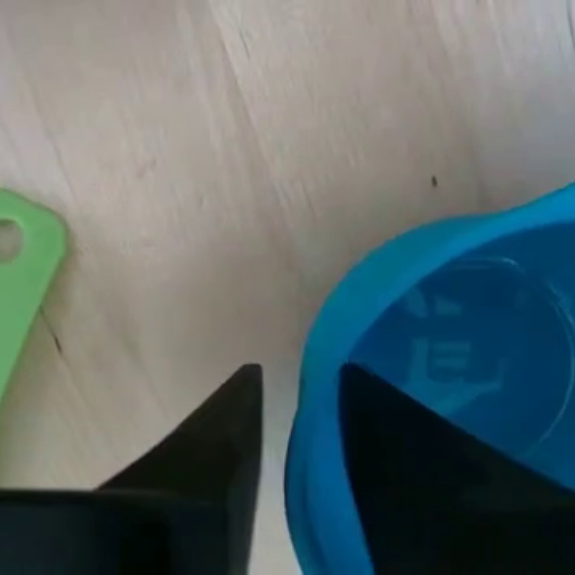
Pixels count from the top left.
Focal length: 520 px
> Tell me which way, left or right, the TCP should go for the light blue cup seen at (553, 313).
right
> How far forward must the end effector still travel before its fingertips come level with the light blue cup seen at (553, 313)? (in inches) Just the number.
0.7
